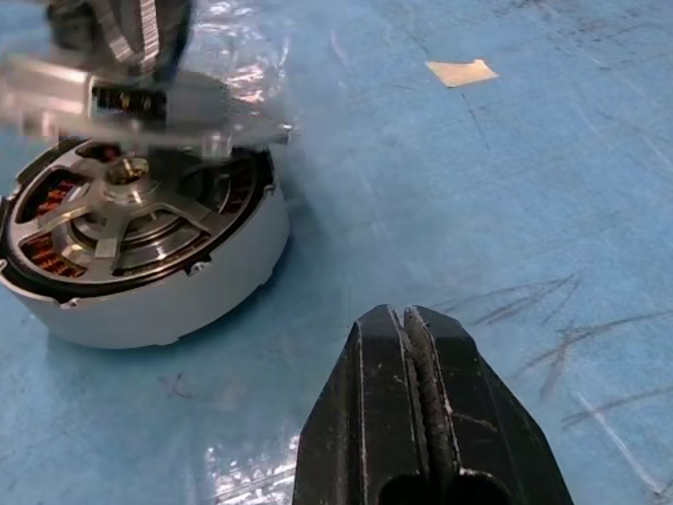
**Question:** What is the distance between the camera and the motor housing seen at 140,244?
1. 10.0 cm 2. 15.4 cm 3. 36.8 cm 4. 23.8 cm
**Answer:** 2

**Question:** What is the distance between the camera and the spoked rotor seen at 123,219?
1. 16.0 cm 2. 8.0 cm 3. 11.3 cm
**Answer:** 1

**Question:** What is the distance between the camera and point 160,121?
1. 12.9 cm 2. 22.1 cm 3. 7.5 cm 4. 4.4 cm
**Answer:** 1

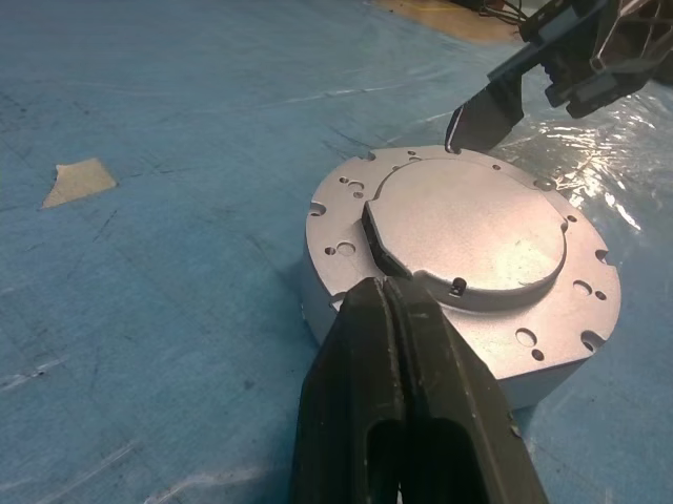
**Question:** What is the distance between the camera and point 385,324?
1. 7.3 cm 2. 12.3 cm
**Answer:** 1

**Question:** What is the distance between the camera and point 215,474?
1. 10.0 cm 2. 16.1 cm
**Answer:** 1

**Question:** What is the distance between the camera and the lid seen at 468,221?
1. 12.6 cm 2. 21.3 cm 3. 36.0 cm
**Answer:** 1

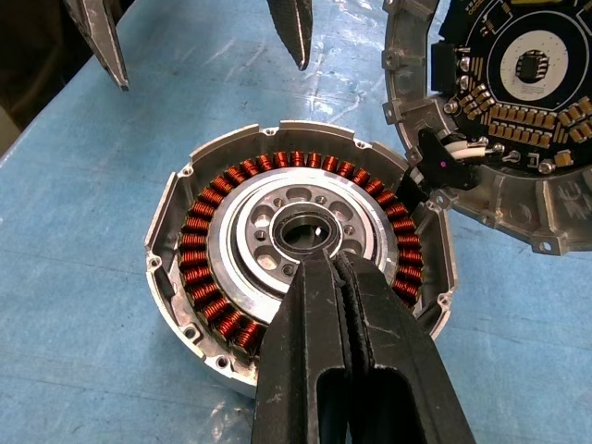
**Question:** What is the distance between the camera and the motor housing seen at 271,239?
1. 6.3 cm 2. 11.4 cm
**Answer:** 2

**Question:** What is the distance between the camera and the lid seen at 499,120?
1. 15.9 cm 2. 10.4 cm
**Answer:** 2

**Question:** What is the distance between the camera and point 572,200?
1. 14.0 cm 2. 6.5 cm 3. 4.4 cm 4. 9.5 cm
**Answer:** 4

